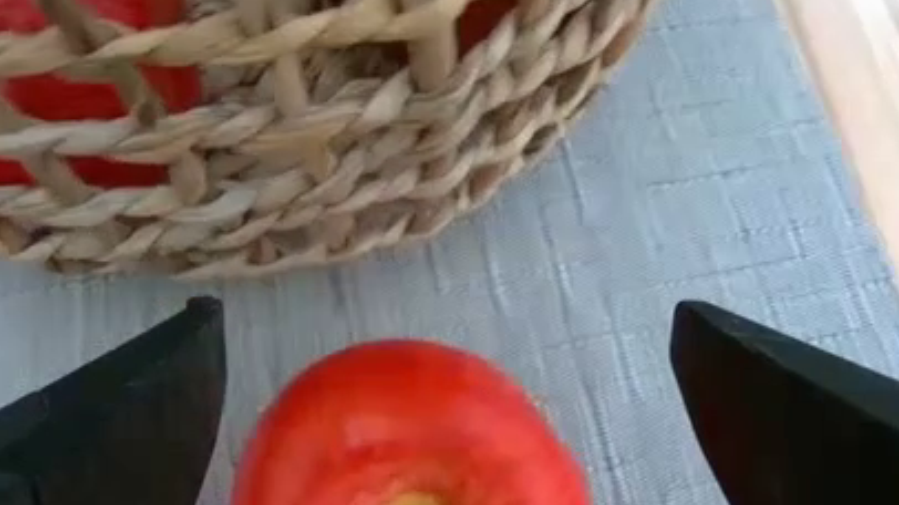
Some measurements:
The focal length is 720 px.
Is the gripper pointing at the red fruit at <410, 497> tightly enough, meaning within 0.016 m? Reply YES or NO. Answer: NO
